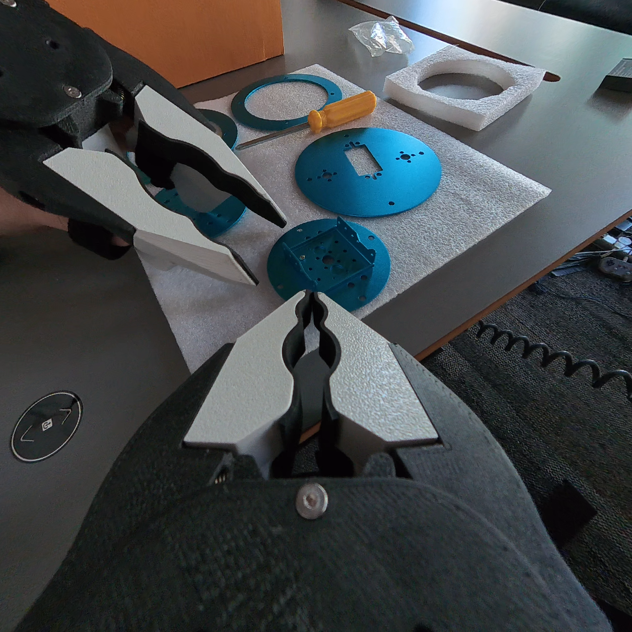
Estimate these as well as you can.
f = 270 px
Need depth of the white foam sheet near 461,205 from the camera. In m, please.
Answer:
0.199 m
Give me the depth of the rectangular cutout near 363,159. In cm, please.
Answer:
23.1 cm
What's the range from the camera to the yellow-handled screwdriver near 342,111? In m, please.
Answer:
0.248 m
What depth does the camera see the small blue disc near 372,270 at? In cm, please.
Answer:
17.1 cm
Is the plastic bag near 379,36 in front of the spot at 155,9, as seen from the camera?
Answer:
no
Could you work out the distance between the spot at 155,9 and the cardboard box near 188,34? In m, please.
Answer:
0.033 m
